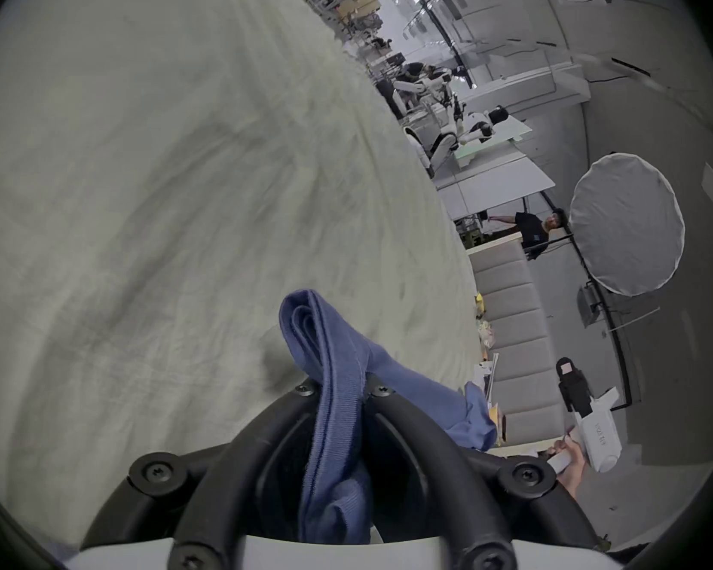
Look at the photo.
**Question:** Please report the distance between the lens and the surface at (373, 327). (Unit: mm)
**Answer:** 197 millimeters or so.

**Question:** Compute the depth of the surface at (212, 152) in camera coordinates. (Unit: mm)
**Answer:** The depth is 100 millimeters.

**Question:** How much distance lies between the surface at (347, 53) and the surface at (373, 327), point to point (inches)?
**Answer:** About 29.5 inches.

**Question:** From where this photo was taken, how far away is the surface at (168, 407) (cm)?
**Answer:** I'd estimate 6.2 centimeters.

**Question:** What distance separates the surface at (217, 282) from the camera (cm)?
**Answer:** It's about 9.3 centimeters away.

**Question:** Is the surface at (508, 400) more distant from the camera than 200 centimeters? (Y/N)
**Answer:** N

